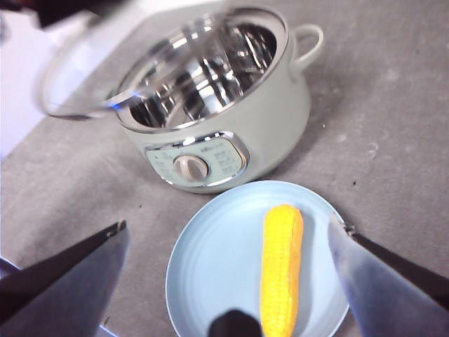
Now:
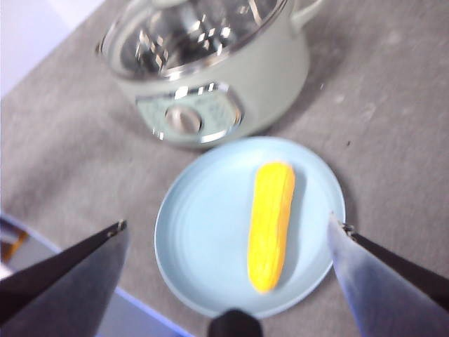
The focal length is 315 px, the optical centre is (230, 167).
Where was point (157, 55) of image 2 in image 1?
[162, 103]
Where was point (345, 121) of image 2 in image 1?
[349, 160]
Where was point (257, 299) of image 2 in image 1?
out of view
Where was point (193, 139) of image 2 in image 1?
[201, 184]
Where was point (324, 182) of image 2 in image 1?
hidden
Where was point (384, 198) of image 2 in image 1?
[395, 239]
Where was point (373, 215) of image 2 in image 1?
hidden
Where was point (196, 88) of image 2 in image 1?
[203, 137]
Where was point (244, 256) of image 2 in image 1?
[256, 305]
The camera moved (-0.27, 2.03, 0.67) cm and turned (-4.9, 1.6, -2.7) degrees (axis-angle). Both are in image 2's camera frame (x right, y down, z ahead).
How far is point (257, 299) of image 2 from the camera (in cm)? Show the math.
Match in image 1: out of view, so can't triangulate
Depth by eye ~ 28.9 cm
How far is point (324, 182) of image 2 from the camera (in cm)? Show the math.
Match in image 1: hidden, so can't triangulate
Depth by eye ~ 32.7 cm
